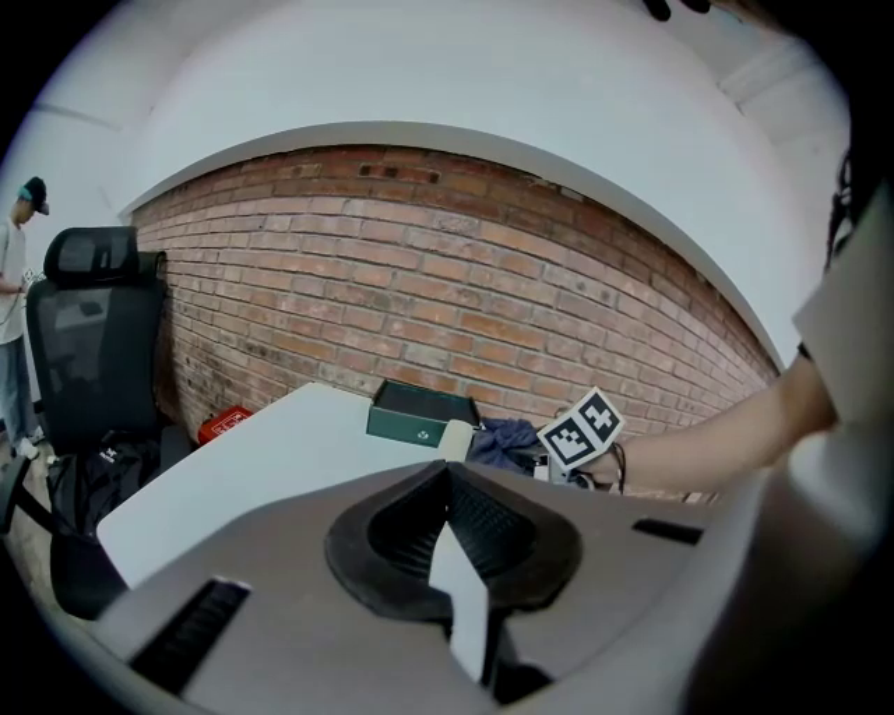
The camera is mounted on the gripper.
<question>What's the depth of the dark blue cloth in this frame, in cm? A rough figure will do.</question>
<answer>The dark blue cloth sits 37 centimeters from the camera.</answer>
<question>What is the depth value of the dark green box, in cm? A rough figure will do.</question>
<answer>The estimated depth of the dark green box from the camera is 43 centimeters.</answer>
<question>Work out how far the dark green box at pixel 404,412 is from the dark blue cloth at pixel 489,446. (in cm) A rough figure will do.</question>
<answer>A string stretched from the dark green box at pixel 404,412 to the dark blue cloth at pixel 489,446 would measure 19 centimeters.</answer>
